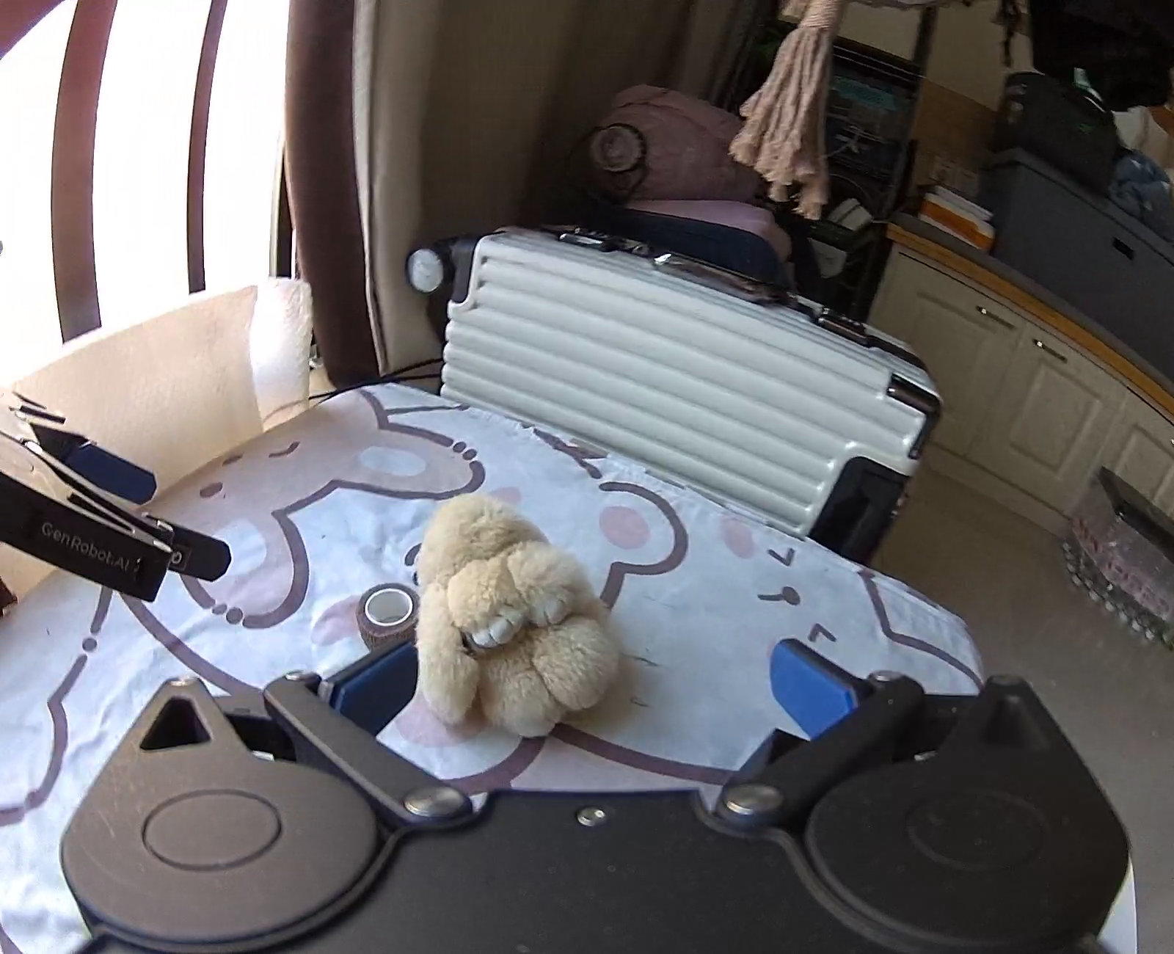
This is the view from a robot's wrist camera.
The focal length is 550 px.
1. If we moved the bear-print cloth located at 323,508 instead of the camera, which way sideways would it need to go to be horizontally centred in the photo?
right
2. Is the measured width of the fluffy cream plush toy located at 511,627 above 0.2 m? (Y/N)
N
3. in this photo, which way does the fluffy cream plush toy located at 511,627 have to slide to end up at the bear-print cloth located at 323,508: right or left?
left
